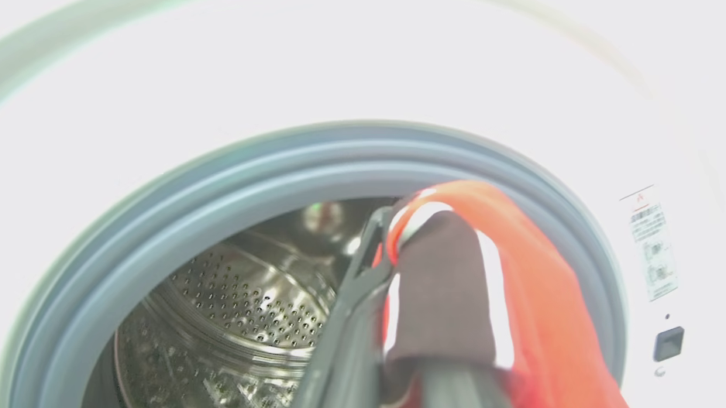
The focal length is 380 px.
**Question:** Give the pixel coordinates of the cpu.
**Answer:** No cpu visible.

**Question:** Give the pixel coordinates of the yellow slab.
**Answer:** No yellow slab visible.

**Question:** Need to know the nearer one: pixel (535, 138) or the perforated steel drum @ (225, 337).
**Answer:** Pixel (535, 138).

